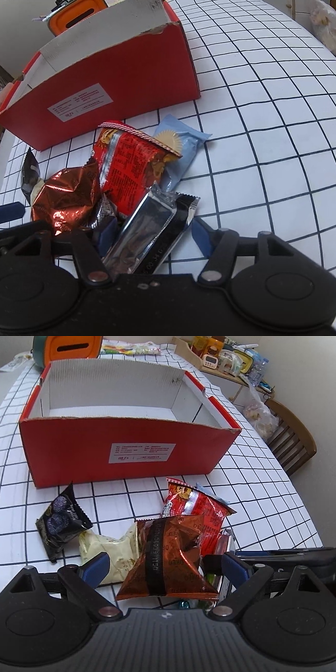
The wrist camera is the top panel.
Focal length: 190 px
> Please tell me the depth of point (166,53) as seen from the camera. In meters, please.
0.162 meters
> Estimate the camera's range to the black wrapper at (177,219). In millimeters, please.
132 millimeters
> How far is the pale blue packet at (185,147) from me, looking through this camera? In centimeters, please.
18.9 centimeters
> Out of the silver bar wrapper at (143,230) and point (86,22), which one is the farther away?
point (86,22)
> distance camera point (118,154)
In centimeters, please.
17.2 centimeters
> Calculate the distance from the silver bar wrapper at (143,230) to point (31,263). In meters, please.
0.083 meters
